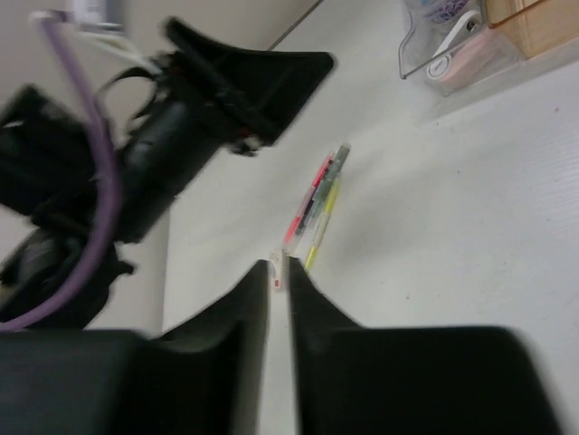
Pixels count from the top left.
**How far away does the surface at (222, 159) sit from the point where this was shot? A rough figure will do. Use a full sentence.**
Looking through the camera, the surface at (222, 159) is about 73 centimeters away.

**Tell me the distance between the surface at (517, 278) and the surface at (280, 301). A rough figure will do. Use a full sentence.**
The distance from the surface at (517, 278) to the surface at (280, 301) is 31 centimeters.

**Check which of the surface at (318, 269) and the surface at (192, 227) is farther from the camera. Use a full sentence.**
As for the surface at (318, 269) and the surface at (192, 227), the farther away is the surface at (192, 227).

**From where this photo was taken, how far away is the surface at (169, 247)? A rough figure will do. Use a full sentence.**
From the lens, the surface at (169, 247) is about 87 centimeters away.

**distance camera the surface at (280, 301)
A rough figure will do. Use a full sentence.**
The surface at (280, 301) appears at a camera distance of 51 centimeters.

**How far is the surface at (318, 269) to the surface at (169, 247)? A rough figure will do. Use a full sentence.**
The vector from the surface at (318, 269) to the surface at (169, 247) has a length of 53 centimeters.

